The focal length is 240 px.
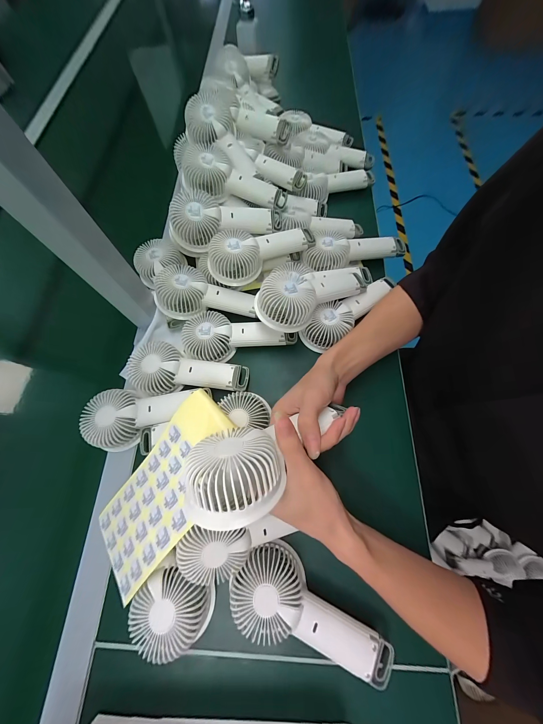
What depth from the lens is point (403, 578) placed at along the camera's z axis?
23.3 cm

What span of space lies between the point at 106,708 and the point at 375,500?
370 mm

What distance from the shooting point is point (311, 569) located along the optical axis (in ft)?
0.982

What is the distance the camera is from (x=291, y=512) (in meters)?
0.223

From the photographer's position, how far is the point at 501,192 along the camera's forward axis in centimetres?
20.4

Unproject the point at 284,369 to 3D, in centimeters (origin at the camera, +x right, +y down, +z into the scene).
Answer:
(2.1, 1.3, 40.4)

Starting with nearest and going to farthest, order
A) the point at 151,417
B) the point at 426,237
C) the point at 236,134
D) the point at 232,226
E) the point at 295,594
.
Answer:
1. the point at 295,594
2. the point at 151,417
3. the point at 232,226
4. the point at 236,134
5. the point at 426,237

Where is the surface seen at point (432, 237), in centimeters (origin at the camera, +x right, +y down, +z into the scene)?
(88.5, -68.3, 133.2)

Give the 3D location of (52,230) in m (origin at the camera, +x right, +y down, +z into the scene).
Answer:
(-0.216, -0.130, 0.238)

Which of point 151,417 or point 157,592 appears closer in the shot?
point 157,592

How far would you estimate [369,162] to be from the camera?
52.9 centimetres

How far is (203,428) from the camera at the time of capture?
0.956 feet

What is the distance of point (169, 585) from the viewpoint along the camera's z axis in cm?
27.1

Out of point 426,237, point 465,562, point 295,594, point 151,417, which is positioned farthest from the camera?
point 426,237

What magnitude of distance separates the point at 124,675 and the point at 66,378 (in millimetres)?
761

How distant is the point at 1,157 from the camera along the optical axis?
183 millimetres

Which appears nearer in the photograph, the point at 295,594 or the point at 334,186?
the point at 295,594

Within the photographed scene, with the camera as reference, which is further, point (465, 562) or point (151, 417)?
point (465, 562)

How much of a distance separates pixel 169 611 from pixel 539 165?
1.690ft

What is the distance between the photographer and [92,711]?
0.838 feet

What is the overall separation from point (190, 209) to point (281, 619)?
0.542 meters

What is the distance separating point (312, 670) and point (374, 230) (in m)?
0.692

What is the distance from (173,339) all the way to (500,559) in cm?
102.3
